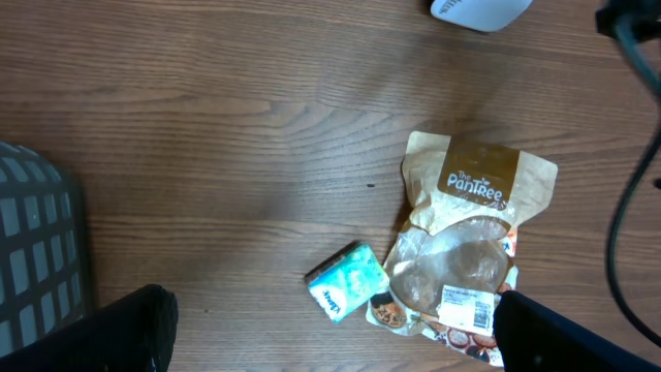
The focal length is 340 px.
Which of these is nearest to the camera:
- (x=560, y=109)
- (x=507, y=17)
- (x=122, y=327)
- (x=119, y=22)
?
(x=122, y=327)

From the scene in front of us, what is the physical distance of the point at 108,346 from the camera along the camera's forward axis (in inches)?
2.81

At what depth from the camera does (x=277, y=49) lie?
345 mm

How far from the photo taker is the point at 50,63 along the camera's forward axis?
0.31 m

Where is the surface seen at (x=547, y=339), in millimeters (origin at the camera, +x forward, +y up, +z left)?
(73, -34, -47)

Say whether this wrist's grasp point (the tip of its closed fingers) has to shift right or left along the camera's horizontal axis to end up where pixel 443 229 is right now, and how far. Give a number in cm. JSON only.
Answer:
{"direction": "right", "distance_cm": 11.3}

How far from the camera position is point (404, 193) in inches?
14.92

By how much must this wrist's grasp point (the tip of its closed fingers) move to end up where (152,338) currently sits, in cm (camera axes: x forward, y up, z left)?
(-0.8, -0.6, 4.6)

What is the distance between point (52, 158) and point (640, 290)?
2.333ft

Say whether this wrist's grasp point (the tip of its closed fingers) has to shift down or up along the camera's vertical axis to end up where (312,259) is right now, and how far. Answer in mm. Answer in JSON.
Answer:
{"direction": "down", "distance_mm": 45}

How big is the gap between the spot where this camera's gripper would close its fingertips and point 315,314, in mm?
293

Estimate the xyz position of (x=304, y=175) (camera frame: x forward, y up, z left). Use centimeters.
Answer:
(35.7, 1.3, 3.0)

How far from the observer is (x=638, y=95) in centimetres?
42.7

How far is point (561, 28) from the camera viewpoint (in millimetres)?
402

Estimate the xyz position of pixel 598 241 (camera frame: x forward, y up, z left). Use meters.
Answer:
(0.429, -0.070, -0.344)

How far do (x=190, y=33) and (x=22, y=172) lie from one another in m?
0.19

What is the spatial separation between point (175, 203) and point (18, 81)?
17.6 centimetres

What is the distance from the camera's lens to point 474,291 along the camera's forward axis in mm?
334

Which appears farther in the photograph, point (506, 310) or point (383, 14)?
point (383, 14)

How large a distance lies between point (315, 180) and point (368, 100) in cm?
10.4

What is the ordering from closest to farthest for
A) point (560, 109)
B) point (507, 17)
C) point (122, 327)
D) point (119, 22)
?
point (122, 327) < point (119, 22) < point (507, 17) < point (560, 109)

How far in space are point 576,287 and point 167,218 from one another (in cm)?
49.9

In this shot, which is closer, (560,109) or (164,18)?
(164,18)

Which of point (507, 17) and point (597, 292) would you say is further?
point (597, 292)

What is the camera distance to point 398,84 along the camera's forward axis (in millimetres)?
370

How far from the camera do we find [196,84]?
1.092ft

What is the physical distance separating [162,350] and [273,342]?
0.948ft
